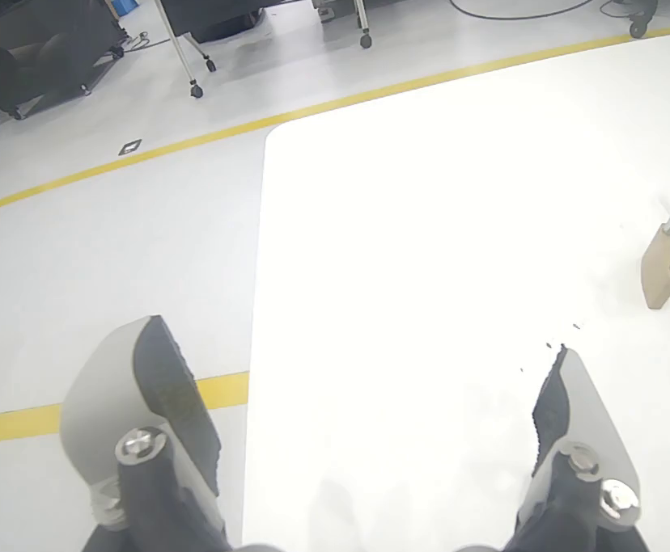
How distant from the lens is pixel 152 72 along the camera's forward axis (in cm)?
341.5

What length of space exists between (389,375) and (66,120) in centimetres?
391.1

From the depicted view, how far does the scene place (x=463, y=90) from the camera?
0.452 metres

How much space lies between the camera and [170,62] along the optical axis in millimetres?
3443

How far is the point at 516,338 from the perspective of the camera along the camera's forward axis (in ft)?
0.809

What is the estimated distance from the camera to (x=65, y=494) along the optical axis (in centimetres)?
106.5

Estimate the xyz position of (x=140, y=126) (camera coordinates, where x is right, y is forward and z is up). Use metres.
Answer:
(-1.246, 2.710, 0.953)

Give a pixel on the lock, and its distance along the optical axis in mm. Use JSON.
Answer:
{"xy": [667, 260], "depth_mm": 223}

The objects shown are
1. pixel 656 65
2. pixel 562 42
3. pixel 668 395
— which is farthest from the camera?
pixel 562 42

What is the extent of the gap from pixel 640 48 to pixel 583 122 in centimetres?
16.4

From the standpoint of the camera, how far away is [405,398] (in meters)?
0.243

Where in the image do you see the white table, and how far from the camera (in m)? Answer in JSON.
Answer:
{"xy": [397, 245], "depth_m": 0.330}

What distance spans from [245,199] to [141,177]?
2.606 feet

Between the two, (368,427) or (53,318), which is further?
(53,318)

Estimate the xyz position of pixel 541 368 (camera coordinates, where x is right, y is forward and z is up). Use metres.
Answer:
(0.131, 0.229, -0.058)

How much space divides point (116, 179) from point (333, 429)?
8.085ft

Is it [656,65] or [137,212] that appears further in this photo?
[137,212]

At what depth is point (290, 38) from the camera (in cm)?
297.5

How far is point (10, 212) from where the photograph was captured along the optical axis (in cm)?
246.4
